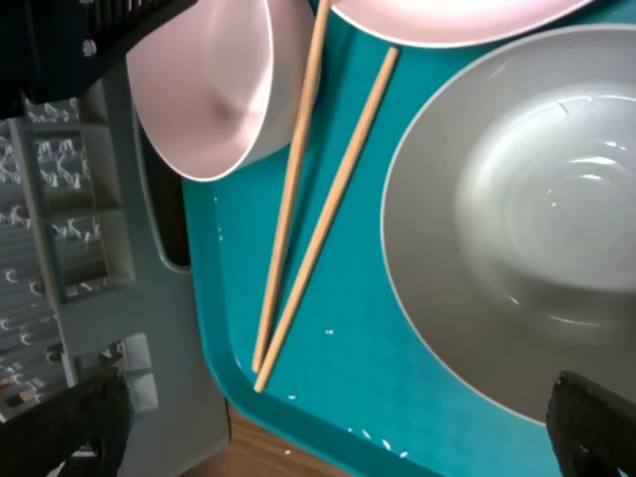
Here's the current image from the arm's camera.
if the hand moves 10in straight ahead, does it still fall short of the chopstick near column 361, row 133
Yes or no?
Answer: no
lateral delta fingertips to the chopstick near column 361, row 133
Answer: It comes to 1.0cm right.
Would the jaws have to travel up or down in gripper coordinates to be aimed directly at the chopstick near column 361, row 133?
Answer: Go up.
